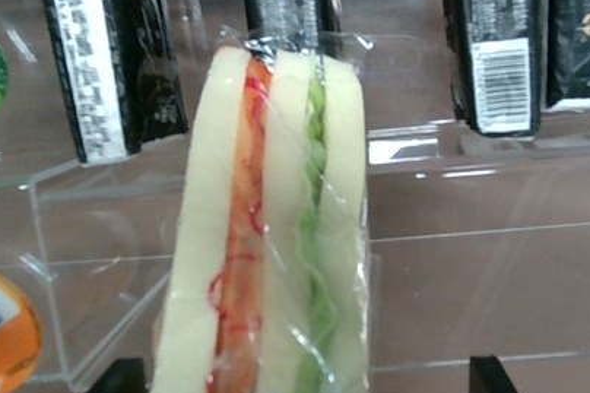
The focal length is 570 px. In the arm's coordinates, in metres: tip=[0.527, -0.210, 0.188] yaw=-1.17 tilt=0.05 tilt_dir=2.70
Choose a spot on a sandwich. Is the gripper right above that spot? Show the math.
Sandwich: at (259, 392)
Where the gripper would land: (312, 363)
Error right in the image ≈ -0.008 m
Error up in the image ≈ 0.010 m (measured parallel to the ground, though from here the point appears below the landing spot)
Image right, in the arm's axes = (cos(yaw), sin(yaw)) = (cos(-1.17), sin(-1.17)) = (0.390, -0.921)
Image up, in the arm's axes = (-sin(yaw), cos(yaw)) = (0.921, 0.390)
Move = error right · image right + error up · image up = -0.008 · (0.390, -0.921) + 0.010 · (0.921, 0.390) = (0.006, 0.011) m
Target = tip + move = (0.527, -0.210) + (0.006, 0.011) = (0.533, -0.199) m
Length of the move = √(0.006² + 0.011²) = 0.013 m
Lined up (within 0.02 m)? 0.013 < 0.02, so yes
